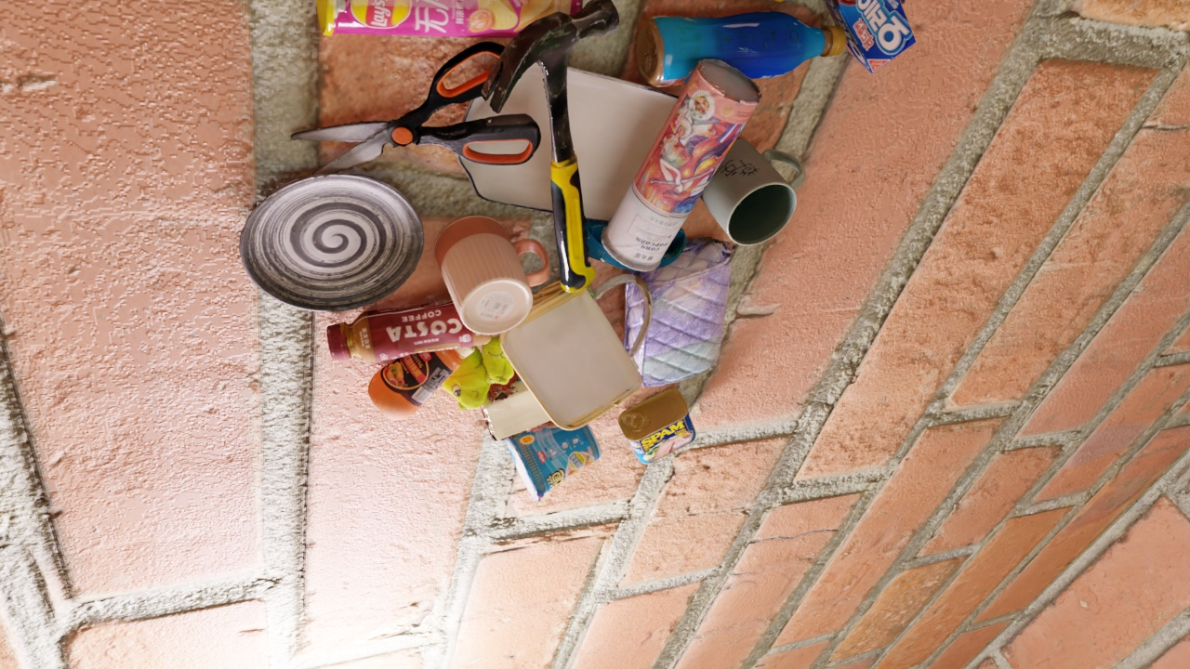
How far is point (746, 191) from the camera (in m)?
0.907
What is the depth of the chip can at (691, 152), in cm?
85.0
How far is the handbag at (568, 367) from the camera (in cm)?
100.3
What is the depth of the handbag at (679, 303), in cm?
108.4
